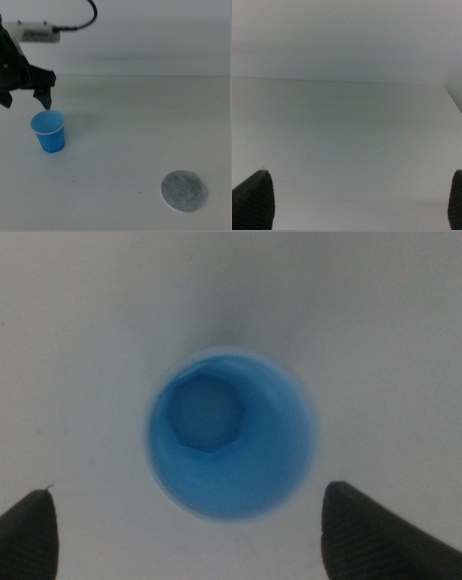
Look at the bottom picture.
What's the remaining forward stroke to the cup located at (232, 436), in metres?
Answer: 0.131 m.
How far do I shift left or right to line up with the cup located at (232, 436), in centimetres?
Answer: Right 2.9 cm.
